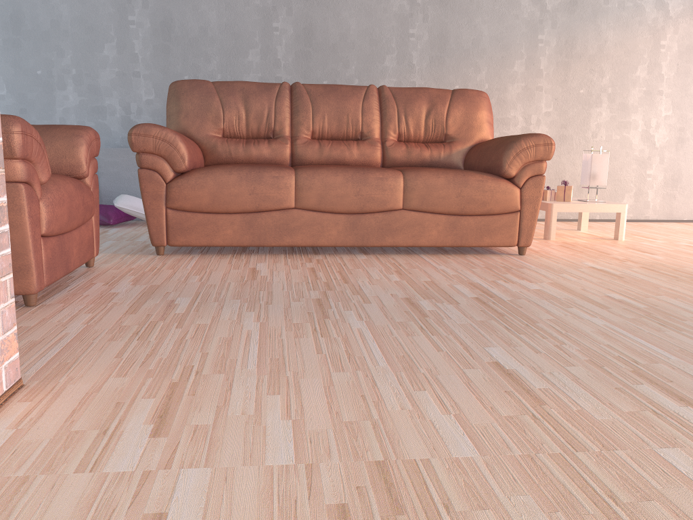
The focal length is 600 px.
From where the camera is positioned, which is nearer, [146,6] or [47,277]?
[47,277]

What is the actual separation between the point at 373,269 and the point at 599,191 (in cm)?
312

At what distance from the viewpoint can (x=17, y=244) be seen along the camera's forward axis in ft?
6.29

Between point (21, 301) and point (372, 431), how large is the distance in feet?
4.93

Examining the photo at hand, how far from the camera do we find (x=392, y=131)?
12.3 ft

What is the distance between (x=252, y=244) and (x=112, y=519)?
2.25m

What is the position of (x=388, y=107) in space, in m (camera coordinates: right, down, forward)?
(0.26, -0.95, 3.75)

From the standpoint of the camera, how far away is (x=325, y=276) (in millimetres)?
2604

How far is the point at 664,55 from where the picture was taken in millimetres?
4940

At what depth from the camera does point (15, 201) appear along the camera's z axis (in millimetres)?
1876

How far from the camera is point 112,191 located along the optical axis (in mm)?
4436

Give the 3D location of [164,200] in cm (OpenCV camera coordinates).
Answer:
(-90, -29, 297)

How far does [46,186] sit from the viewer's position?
2.10 meters

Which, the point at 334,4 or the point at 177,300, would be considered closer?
the point at 177,300

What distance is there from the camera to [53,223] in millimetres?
2081

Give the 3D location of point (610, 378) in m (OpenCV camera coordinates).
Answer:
(0.64, 0.29, 1.47)

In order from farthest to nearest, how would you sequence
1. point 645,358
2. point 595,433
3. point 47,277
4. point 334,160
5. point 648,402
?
1. point 334,160
2. point 47,277
3. point 645,358
4. point 648,402
5. point 595,433

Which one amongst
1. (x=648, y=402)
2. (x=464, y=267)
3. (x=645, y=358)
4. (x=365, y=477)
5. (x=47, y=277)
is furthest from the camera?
(x=464, y=267)

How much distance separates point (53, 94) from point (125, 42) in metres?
0.66

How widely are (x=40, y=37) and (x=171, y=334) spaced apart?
3.62 m

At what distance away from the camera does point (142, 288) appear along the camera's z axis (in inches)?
91.3

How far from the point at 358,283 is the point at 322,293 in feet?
0.79

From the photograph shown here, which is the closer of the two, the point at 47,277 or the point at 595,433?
the point at 595,433
